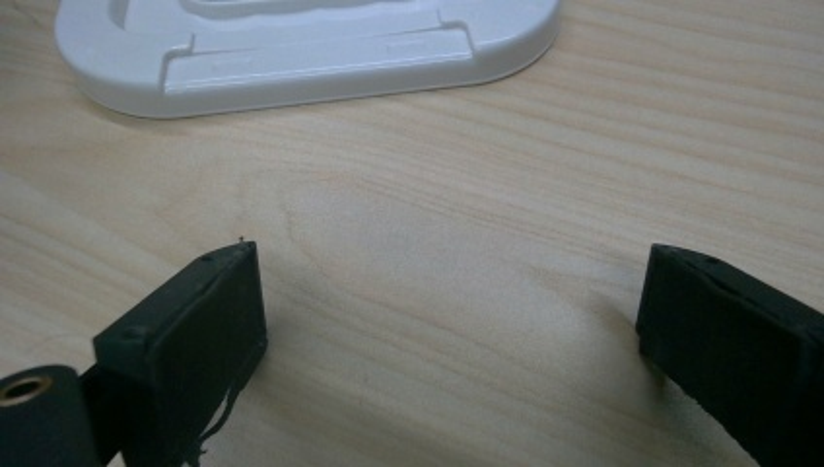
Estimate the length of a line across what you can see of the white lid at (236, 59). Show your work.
Real span ≈ 14.6 cm
Opposite edges: (65, 59), (537, 59)
Apparent span = 537 - 65 = 472 px
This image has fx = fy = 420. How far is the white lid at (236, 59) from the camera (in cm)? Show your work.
Distance = focal length × real span / apparent span = 420 × 14.6 / 472 = 13.0 cm
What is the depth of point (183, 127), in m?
0.13
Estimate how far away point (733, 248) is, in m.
0.11
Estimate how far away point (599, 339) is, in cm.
9.8
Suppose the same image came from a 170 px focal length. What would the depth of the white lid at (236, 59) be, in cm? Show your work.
Distance = focal length × real span / apparent span = 170 × 14.6 / 472 = 5.3 cm
